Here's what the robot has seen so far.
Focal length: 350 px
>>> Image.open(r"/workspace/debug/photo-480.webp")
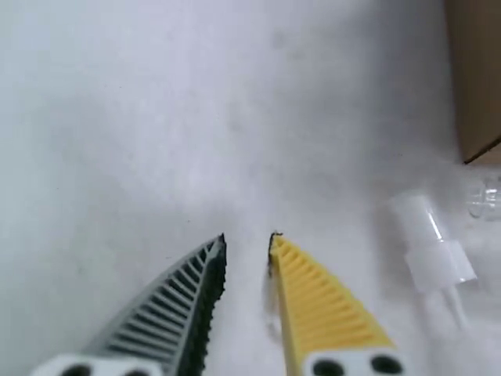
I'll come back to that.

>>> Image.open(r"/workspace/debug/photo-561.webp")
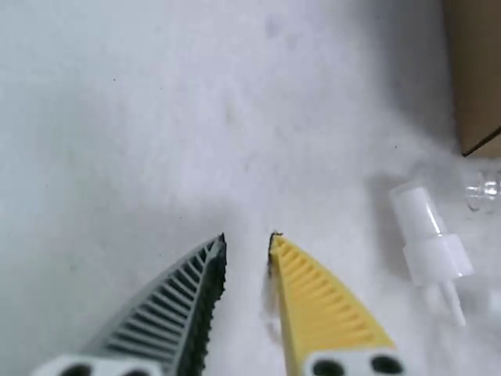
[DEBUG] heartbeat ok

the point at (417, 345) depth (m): 0.146
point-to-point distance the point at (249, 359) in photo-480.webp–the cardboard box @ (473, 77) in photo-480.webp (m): 0.159
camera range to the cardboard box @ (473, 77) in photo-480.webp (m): 0.157
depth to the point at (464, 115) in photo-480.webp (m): 0.167
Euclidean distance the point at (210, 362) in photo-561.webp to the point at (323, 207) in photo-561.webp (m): 0.085
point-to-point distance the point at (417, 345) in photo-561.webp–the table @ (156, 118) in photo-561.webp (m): 0.162
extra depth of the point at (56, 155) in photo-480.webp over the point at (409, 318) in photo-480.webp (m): 0.043
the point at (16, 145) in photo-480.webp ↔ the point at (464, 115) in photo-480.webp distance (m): 0.235
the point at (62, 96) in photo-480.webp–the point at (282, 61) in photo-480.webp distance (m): 0.128
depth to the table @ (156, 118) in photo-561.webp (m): 0.189
